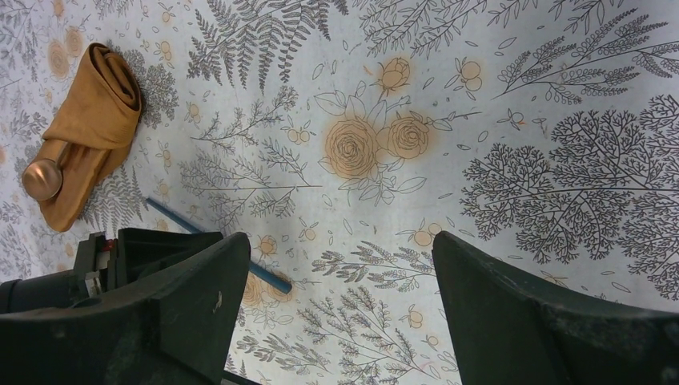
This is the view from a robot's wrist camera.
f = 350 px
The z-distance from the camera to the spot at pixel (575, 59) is 17.1 centimetres.
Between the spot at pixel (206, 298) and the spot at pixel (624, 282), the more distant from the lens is the spot at pixel (624, 282).
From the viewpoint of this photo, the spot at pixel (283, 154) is 26.7 centimetres away.
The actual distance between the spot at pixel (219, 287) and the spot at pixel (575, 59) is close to 19.3 centimetres.
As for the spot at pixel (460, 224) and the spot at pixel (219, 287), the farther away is the spot at pixel (460, 224).
